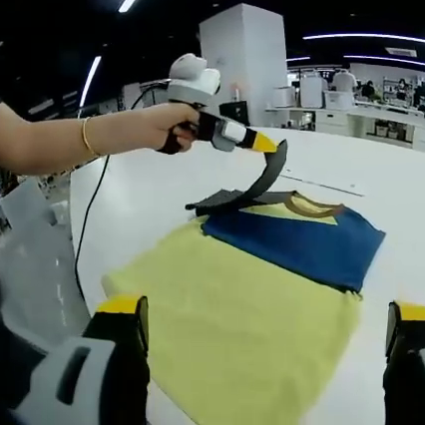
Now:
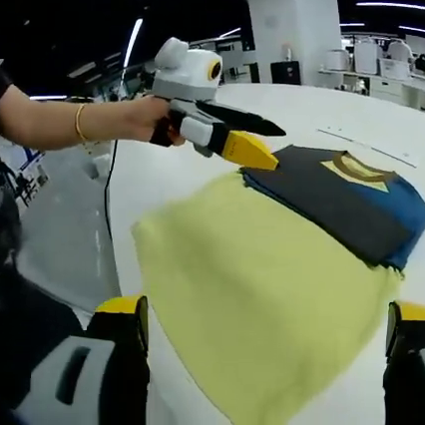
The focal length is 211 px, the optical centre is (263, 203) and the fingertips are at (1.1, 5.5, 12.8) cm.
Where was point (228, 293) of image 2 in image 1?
[204, 334]
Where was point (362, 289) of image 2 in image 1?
[325, 314]
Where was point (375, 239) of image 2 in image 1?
[331, 268]
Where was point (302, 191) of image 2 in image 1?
[257, 234]
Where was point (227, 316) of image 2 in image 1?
[207, 354]
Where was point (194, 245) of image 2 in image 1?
[165, 294]
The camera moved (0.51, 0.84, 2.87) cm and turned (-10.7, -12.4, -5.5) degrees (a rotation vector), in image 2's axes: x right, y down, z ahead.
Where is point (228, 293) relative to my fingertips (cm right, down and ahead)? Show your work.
Match in image 1: (204, 334)
Lens distortion: too large to triangulate
Depth by eye ≈ 22.0 cm
Right of the camera ≈ -3.9 cm
Down from the camera ≈ 10.1 cm
Offset = (right, down, depth) - fingertips = (-3.9, 10.1, 22.0) - (1.1, 5.5, 12.8) = (-5.0, 4.6, 9.2) cm
Between the fingers? no
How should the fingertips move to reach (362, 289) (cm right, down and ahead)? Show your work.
Match in image 1: (325, 314)
Lens distortion: too large to triangulate
Depth by eye ≈ 19.8 cm
Right of the camera ≈ 10.8 cm
Down from the camera ≈ 9.4 cm
Offset = (right, down, depth) - fingertips = (10.8, 9.4, 19.8) - (1.1, 5.5, 12.8) = (9.7, 3.9, 7.0) cm
Between the fingers? no
